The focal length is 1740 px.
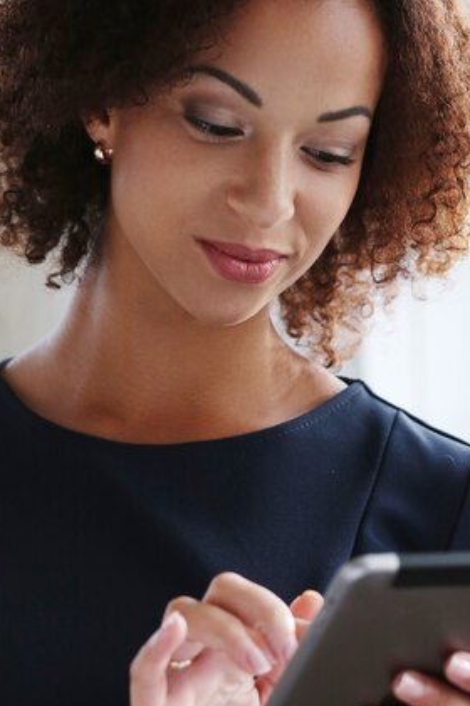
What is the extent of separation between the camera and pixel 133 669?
112cm

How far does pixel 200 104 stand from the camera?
4.46ft

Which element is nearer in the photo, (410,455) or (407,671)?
(407,671)

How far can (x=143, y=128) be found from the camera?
1400 millimetres

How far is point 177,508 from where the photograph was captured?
58.2 inches

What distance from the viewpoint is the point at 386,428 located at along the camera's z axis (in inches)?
60.0

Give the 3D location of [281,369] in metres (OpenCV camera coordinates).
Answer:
(0.04, 0.02, 1.56)

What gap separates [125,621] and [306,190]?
377 millimetres

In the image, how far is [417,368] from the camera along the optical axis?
286cm

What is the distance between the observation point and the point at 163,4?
1.38 metres

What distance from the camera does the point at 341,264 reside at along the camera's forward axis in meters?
1.67

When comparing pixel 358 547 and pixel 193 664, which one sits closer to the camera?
pixel 193 664

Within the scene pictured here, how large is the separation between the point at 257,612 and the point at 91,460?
0.38 m

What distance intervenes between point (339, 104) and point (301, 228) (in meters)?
0.11

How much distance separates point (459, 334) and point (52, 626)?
5.26 feet

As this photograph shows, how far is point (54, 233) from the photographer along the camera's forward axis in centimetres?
164

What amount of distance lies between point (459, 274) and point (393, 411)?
1.34 meters

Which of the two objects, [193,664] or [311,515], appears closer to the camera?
[193,664]

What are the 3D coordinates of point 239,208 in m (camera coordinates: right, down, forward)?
(0.00, -0.11, 1.35)

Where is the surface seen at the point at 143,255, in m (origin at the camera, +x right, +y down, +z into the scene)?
(-0.07, -0.08, 1.42)

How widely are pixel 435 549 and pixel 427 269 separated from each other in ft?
1.16
